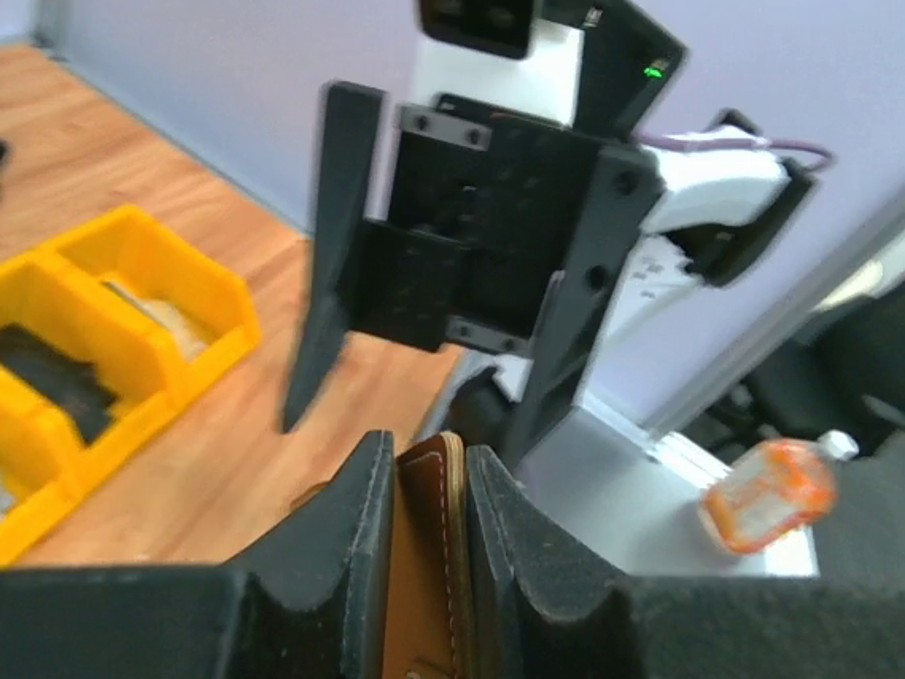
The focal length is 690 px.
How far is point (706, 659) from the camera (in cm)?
3.1
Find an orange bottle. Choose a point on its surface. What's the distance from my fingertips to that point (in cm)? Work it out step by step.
Where the fingertips would meet: pixel (435, 447), depth ≈ 14.9 cm
Orange bottle: pixel (775, 493), depth ≈ 83.3 cm
Ahead = object depth - fingertip depth = 83.3 - 14.9 = 68.4 cm
Right of the fingertips ≈ 41.2 cm
Down from the fingertips ≈ 14.3 cm
Total distance = √(ahead² + right² + down²) = √(68.4² + 41.2² + 14.3²) = 81.1 cm
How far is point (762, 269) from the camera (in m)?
0.827
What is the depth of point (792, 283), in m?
0.825
